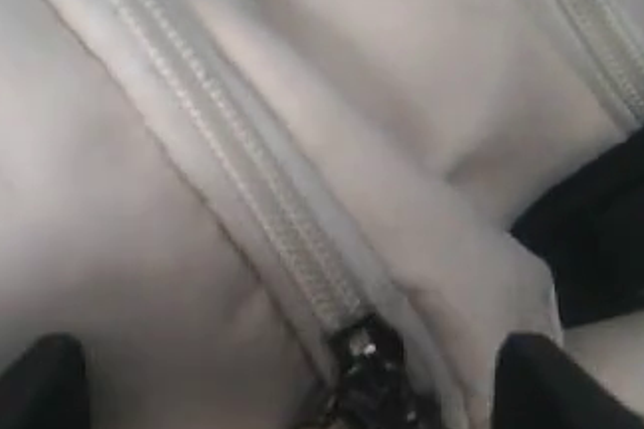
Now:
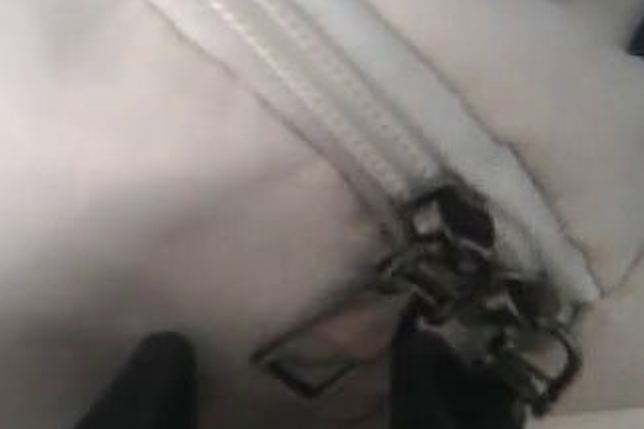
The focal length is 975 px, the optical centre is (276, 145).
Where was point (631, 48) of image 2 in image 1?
[511, 229]
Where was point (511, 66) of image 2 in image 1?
[421, 232]
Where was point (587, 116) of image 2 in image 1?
[469, 283]
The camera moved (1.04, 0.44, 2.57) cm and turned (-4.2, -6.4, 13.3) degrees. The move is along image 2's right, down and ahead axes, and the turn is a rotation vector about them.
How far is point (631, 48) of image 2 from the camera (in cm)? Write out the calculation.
In image 1: (511, 229)
Lens distortion: small
With the camera's turn undone = (511, 229) rotated by (4.2, 6.4, -13.3) degrees = (634, 89)
Shift in y = 89 - 48 = 41 px
Pixels from centre = 89 - 145 = -56 px
Depth = (focal length * move down - pixels from centre * move ahead) / shift = (975 * 0.44 - (-56) * 2.57) / 41 = (429 - (-143.92)) / 41 = 572.92 / 41 = 14.0 cm
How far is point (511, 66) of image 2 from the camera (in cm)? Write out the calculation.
In image 1: (421, 232)
Lens distortion: small
With the camera's turn undone = (421, 232) rotated by (4.2, 6.4, -13.3) degrees = (542, 113)
Shift in y = 113 - 66 = 47 px
Pixels from centre = 113 - 145 = -32 px
Depth = (focal length * move down - pixels from centre * move ahead) / shift = (975 * 0.44 - (-32) * 2.57) / 47 = (429 - (-82.24)) / 47 = 511.24 / 47 = 10.9 cm
